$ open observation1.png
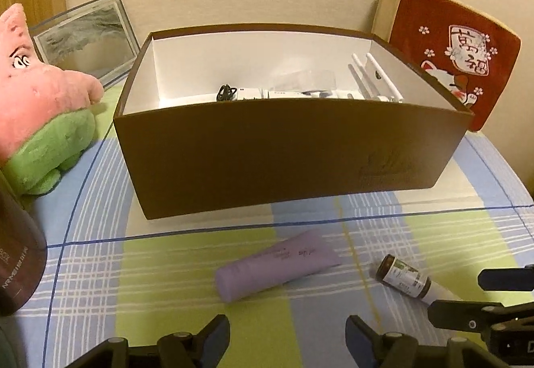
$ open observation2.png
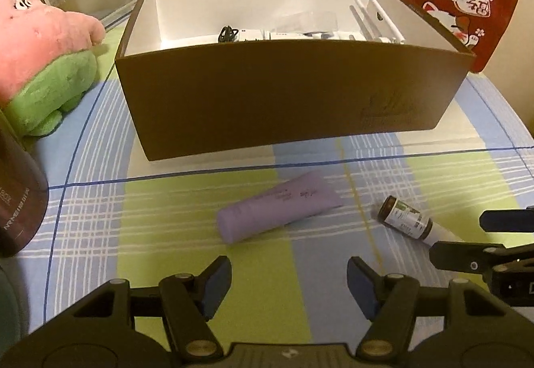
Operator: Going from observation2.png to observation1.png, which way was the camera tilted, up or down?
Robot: up
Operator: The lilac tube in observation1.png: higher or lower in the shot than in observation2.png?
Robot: lower
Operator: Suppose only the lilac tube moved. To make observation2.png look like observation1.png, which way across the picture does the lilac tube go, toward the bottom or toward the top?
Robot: toward the bottom
